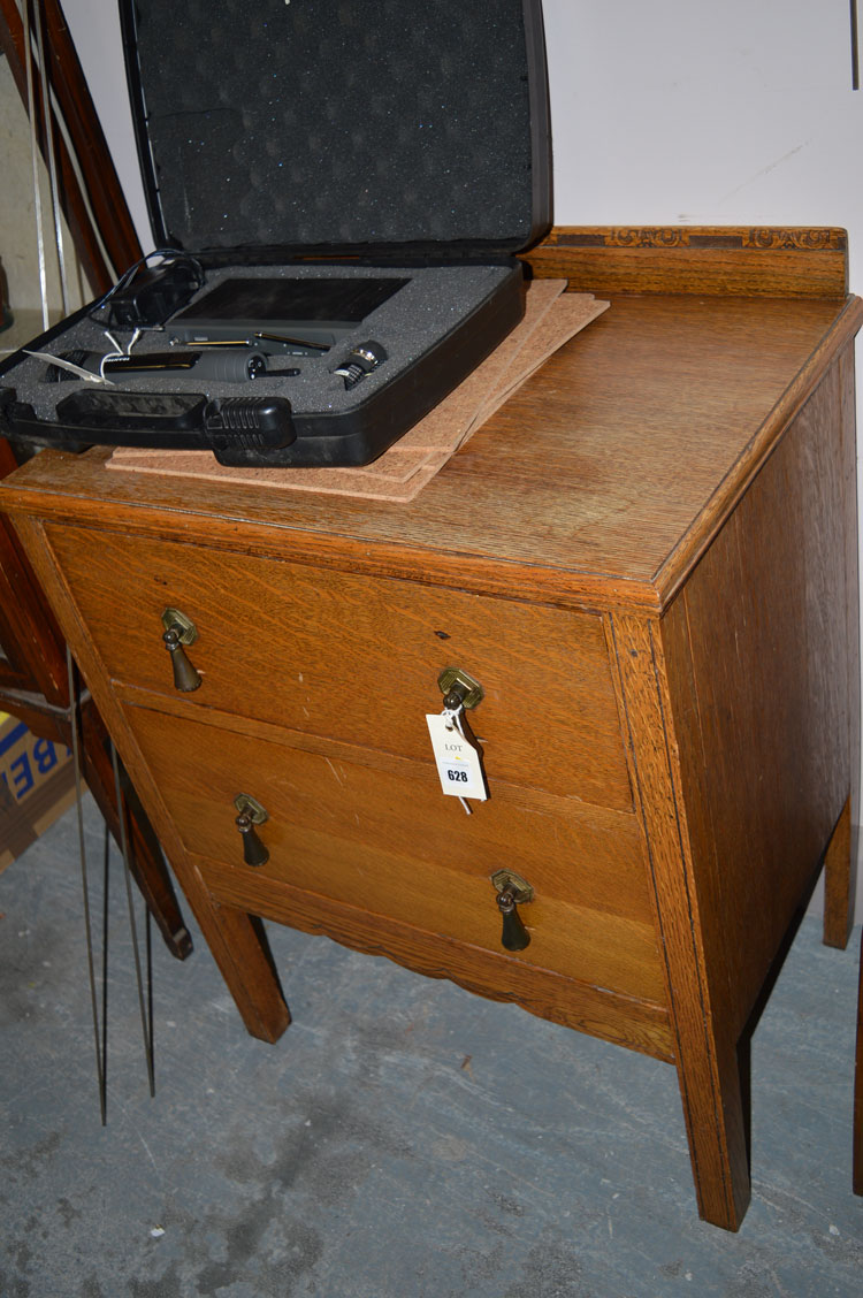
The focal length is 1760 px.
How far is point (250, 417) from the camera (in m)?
1.369
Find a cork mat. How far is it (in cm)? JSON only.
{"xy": [424, 435], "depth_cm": 141.8}
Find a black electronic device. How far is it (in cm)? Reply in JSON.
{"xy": [283, 312], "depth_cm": 154.4}
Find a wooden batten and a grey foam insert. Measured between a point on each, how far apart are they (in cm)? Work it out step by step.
Wooden batten: at (697, 260), depth ≈ 159.7 cm
Grey foam insert: at (314, 379), depth ≈ 142.7 cm
Offset in the image plane ≈ 36.2 cm
Depth offset = 159.7 − 142.7 = 17.0 cm
Straight-line distance = √(offset in the image plane² + depth offset²) = √(36.2² + 17.0²) = 40.0 cm
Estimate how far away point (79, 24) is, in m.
1.803
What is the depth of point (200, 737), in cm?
164.5
